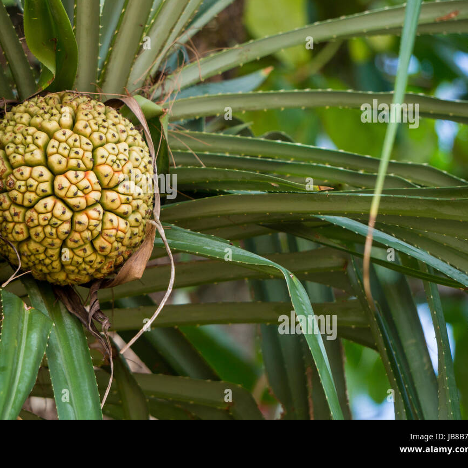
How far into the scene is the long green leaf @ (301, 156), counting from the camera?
around 100.4 cm
